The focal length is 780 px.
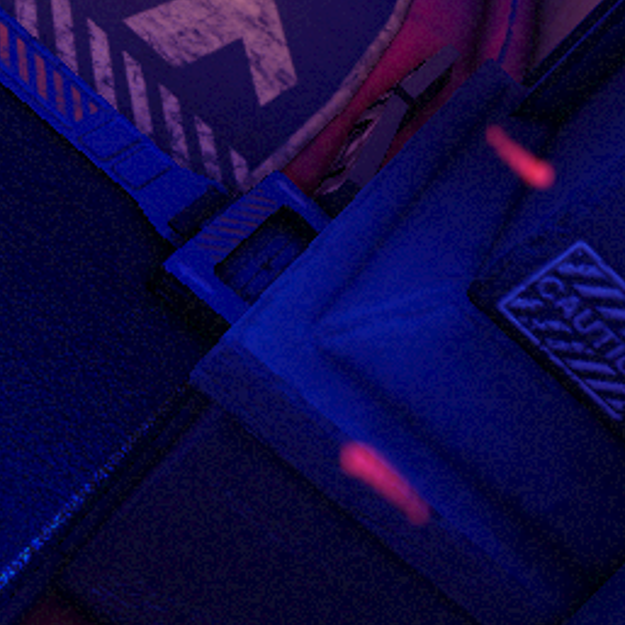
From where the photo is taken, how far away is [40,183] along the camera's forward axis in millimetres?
8919

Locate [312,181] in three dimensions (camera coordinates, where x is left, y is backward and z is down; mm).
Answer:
(-94, -11070, -1848)

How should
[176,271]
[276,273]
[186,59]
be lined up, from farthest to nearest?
[186,59]
[276,273]
[176,271]

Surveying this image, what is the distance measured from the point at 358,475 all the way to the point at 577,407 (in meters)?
1.18

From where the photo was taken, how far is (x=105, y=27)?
10.7 meters

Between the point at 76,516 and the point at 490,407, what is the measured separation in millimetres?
4600

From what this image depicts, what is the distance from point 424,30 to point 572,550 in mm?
13465

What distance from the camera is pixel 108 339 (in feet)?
27.3

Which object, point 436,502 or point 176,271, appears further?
point 176,271

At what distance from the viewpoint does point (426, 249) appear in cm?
430

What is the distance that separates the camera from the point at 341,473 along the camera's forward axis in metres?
3.87

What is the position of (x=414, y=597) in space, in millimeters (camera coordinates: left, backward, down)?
(-648, -4684, 1710)

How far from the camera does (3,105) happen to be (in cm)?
922

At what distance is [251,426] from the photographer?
3.98 meters

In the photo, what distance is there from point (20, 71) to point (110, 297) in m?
2.96

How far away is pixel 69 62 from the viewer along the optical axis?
33.1 ft

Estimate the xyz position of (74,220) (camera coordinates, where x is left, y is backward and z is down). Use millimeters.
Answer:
(2405, -8881, -991)

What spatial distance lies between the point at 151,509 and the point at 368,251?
230 centimetres

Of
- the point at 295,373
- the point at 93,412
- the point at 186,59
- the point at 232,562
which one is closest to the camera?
the point at 295,373

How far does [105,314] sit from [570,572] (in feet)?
19.1

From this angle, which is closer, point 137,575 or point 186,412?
point 137,575

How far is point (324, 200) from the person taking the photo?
10.4 m

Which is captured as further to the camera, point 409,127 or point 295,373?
point 409,127
